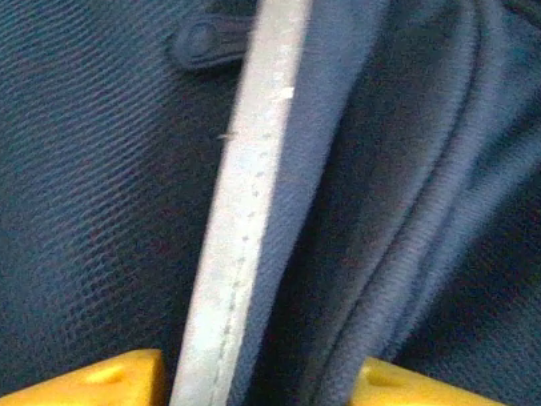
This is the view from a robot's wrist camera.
How far off is the surface at 425,151 from whoever took this picture? [meters]
0.079 m.
What's the distance to the surface at 476,61 from the camera position? [meters]
0.084 m.
So how far away from us is the surface at 5,316 in this picture? [meters]
0.106 m.
From the viewpoint of this shot, is the surface at 427,37 under 0.17 m away? (yes/no)
Yes.
Any idea how far the surface at 375,53 is from the surface at 5,316? [meters]
0.090 m.
What's the z-distance of the surface at 375,53 from the camera? [meters]
0.095 m.
If you stretched a string from the surface at 425,151 straight to the surface at 488,382, how long would it be? [meters]
0.044 m.
does the surface at 488,382 exceed 0.06 m in distance from the camera
(yes/no)
Yes.
